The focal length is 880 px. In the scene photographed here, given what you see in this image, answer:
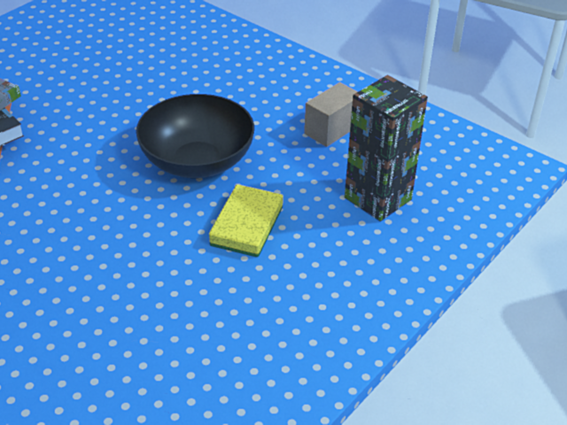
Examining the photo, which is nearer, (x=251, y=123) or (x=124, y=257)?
(x=124, y=257)

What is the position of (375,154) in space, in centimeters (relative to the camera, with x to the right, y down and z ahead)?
(12.4, -7.9, 119.7)

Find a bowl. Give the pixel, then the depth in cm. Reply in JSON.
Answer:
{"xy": [195, 135], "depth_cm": 139.2}

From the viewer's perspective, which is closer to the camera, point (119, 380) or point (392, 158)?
point (119, 380)

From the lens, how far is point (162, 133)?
54.08 inches

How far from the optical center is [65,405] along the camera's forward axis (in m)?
1.024

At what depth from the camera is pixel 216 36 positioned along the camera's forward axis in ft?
5.314

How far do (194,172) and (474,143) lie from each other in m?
0.451

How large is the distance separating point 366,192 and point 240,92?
1.153 feet

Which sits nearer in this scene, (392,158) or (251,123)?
(392,158)

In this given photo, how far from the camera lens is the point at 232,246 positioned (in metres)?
1.205

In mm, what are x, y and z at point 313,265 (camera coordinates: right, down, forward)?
(40, 71, 1196)

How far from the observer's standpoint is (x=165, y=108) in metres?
1.376

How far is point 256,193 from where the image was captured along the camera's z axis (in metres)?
1.265

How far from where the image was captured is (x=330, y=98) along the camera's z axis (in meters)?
1.375

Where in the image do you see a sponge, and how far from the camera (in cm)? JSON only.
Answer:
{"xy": [246, 220], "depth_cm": 122.2}

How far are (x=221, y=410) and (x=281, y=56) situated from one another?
29.68 inches

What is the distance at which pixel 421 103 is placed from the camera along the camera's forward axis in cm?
116.8

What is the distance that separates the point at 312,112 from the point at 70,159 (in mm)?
379
